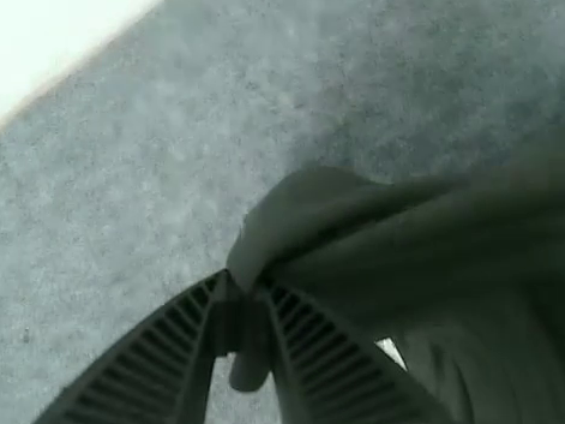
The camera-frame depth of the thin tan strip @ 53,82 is 329 millimeters.
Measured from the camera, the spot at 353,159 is 258 millimeters away.
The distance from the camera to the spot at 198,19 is 301 millimeters.
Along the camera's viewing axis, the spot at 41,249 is 314 millimeters out.
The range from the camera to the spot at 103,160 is 308 millimeters.
